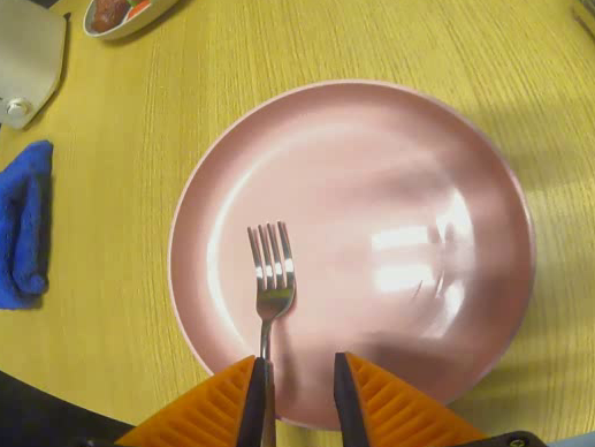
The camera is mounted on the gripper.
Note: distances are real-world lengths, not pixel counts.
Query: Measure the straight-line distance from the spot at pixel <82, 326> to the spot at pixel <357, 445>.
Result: approx 0.312 meters
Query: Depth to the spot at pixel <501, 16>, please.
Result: I'd estimate 0.190 meters.
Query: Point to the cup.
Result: No cup in view, so I can't say.
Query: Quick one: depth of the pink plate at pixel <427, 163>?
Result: The pink plate at pixel <427, 163> sits about 0.190 meters away.
